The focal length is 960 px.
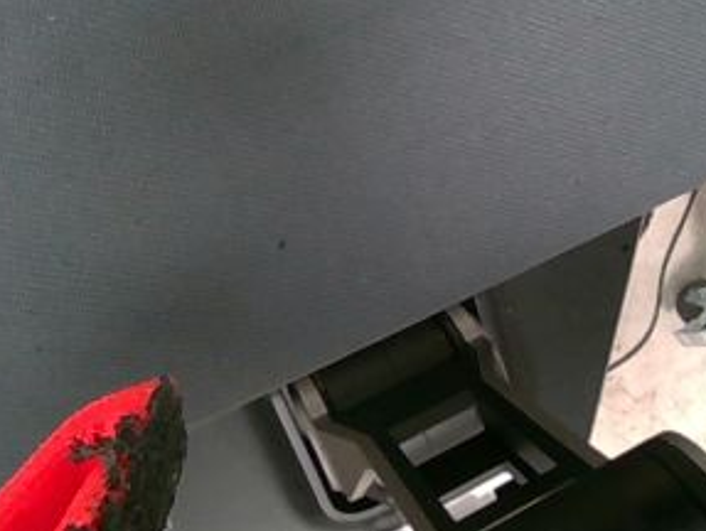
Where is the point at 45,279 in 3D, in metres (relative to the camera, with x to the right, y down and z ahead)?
(-0.050, 0.002, 0.165)

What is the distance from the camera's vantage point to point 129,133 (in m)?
0.160

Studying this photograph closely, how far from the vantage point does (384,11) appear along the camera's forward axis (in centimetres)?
16.4

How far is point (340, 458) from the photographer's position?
0.775 m

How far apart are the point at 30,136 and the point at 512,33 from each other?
0.084m

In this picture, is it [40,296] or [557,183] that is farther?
[557,183]

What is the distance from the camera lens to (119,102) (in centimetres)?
15.7

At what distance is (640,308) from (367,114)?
1.212 meters

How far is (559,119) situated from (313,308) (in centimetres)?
5.9

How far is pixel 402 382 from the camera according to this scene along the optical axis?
0.802m

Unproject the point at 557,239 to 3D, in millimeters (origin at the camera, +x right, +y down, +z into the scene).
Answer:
(42, -5, 193)

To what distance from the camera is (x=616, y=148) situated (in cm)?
18.8

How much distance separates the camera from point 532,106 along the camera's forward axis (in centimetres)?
17.9

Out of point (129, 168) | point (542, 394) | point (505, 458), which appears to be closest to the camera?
point (129, 168)

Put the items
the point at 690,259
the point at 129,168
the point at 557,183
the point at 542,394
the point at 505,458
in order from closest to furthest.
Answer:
the point at 129,168 → the point at 557,183 → the point at 505,458 → the point at 542,394 → the point at 690,259

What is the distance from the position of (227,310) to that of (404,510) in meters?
0.467

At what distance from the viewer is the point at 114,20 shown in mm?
152

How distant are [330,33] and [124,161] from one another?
40 mm

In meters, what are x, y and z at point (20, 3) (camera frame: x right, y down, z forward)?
(-0.050, -0.040, 0.147)

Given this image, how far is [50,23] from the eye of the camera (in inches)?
5.89

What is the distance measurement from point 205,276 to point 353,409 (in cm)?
63.3

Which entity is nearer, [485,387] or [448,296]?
[448,296]

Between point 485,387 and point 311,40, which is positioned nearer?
point 311,40
